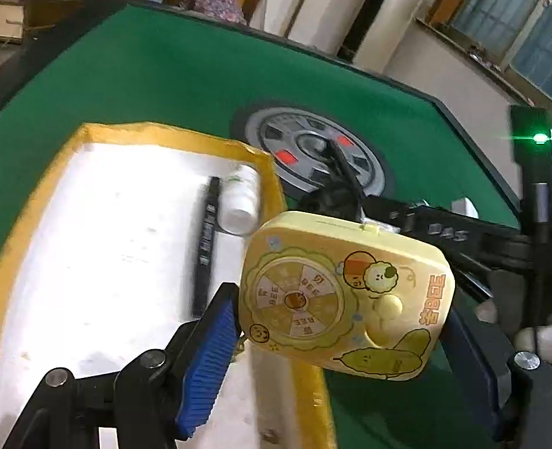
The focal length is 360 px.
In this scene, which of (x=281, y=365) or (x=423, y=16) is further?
(x=423, y=16)

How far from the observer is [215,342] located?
9.0cm

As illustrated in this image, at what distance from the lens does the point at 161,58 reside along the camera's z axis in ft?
1.586

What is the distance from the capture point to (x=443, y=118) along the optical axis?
2.527 ft

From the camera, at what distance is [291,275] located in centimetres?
10.0

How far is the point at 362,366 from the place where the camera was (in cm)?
10.0

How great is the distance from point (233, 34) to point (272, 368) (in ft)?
2.176

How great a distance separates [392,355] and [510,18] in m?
2.148

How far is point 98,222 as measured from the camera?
25.2 centimetres

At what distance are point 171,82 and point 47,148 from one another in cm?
21.4

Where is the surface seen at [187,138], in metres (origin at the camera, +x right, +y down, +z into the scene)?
(-0.082, -0.076, 0.309)

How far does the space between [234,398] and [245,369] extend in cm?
2.2

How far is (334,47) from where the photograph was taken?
2092 millimetres

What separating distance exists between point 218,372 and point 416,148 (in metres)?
0.569

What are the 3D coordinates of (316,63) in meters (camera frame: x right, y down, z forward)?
(0.079, -0.343, 0.702)

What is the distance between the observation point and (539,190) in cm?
16.1

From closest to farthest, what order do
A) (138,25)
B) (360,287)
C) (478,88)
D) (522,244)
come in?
(360,287) → (522,244) → (138,25) → (478,88)

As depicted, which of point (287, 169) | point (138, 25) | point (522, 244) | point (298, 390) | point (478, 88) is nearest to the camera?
point (522, 244)

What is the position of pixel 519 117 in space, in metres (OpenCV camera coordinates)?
(0.146, -0.064, 0.170)

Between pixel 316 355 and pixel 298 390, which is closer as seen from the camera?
pixel 316 355

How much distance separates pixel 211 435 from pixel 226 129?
1.075 feet

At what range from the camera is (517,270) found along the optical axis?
0.529ft

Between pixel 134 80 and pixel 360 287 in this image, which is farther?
pixel 134 80
